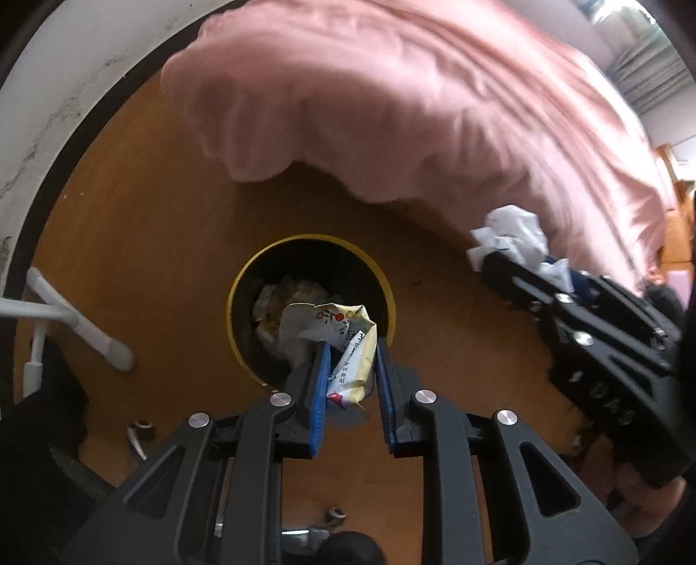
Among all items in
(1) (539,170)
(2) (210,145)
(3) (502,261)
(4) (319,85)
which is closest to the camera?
(3) (502,261)

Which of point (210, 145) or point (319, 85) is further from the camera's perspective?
point (210, 145)

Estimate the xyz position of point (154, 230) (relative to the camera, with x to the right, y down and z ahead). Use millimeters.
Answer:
(-483, -126, 524)

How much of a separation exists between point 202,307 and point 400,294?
0.494 meters

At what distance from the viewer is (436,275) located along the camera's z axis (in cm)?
73.5

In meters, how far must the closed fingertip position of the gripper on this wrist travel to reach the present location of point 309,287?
0.424

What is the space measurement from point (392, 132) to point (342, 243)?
17.6 cm

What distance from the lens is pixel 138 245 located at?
50.7 centimetres

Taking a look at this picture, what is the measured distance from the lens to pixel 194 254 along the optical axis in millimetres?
551

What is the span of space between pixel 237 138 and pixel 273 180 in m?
0.342

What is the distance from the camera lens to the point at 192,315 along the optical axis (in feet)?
1.742

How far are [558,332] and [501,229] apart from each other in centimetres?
6.5

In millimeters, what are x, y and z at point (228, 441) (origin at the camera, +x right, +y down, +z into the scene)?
(-37, 48, 64)

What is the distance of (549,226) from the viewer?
1.086 feet

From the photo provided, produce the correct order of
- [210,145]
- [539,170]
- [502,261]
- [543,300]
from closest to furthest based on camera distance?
[543,300] < [502,261] < [539,170] < [210,145]

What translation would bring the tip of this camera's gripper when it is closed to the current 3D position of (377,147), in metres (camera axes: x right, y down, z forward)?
(0.035, -0.198, 0.166)

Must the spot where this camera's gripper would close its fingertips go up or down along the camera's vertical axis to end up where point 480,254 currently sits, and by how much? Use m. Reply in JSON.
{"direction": "up", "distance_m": 0.048}

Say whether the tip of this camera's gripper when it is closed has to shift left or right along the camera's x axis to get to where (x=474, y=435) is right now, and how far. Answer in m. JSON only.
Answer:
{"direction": "right", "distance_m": 0.038}

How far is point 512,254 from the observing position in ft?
0.355

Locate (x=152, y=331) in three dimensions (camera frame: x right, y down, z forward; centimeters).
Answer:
(-46.2, 11.7, 49.3)

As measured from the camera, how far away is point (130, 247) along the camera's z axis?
19.61 inches

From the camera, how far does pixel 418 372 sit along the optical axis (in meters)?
0.678

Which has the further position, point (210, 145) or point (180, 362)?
point (180, 362)

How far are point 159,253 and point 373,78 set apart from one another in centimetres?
58.7

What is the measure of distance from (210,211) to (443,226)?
1.769 ft

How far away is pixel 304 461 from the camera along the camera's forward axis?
55.9 cm

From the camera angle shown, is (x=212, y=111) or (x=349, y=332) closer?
(x=349, y=332)
